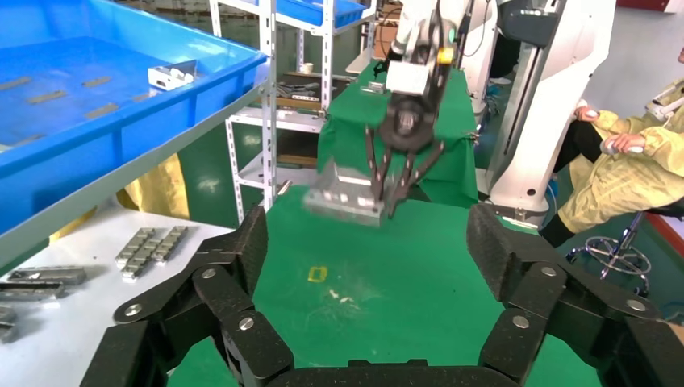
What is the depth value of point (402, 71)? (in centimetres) 41.2 cm
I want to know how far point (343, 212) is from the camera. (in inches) 26.4 in
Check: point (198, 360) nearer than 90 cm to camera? yep
